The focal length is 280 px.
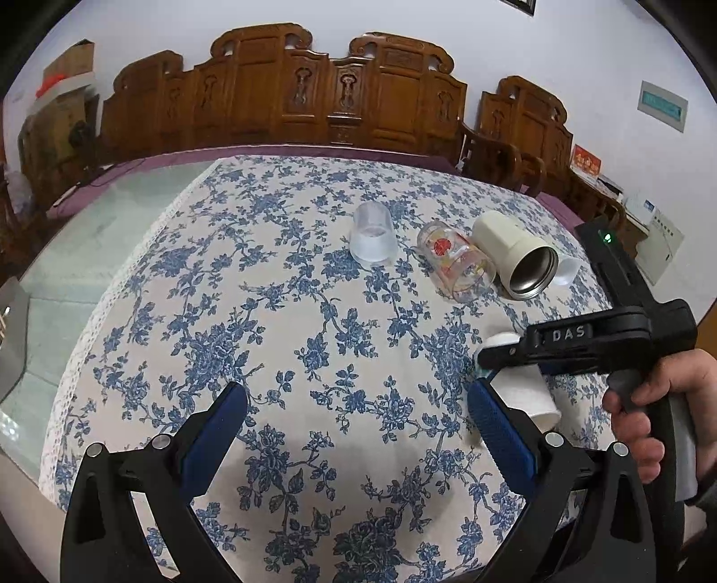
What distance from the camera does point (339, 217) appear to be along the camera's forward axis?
1.383ft

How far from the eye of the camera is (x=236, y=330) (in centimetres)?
25.1

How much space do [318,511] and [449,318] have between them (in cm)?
23.7

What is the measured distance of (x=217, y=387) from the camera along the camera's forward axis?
206 mm

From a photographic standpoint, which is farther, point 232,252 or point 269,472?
point 232,252

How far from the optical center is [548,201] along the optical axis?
1.10 m

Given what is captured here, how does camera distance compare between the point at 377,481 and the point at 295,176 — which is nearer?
the point at 377,481

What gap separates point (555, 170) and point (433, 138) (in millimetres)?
850

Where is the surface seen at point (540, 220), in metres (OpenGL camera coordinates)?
(0.499, 0.231, -0.610)

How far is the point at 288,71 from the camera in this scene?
935 millimetres

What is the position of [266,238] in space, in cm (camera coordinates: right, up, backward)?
(-12.9, 9.3, -36.4)

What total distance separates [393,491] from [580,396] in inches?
10.12

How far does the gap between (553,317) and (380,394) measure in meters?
0.29

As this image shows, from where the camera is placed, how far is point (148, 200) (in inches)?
16.90

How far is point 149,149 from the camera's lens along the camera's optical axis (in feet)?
3.30

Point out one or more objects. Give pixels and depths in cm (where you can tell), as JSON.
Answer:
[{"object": "white tablecloth", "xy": [278, 322], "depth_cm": 26.5}, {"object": "clear plastic cup", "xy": [373, 237]}, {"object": "white steel-lined mug", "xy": [515, 255], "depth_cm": 30.4}, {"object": "small white cup", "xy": [566, 269], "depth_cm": 37.6}, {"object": "table", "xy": [134, 233], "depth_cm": 34.5}, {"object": "glass", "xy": [455, 261]}]

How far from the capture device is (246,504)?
14.6 centimetres

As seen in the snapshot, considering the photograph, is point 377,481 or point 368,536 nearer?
point 368,536
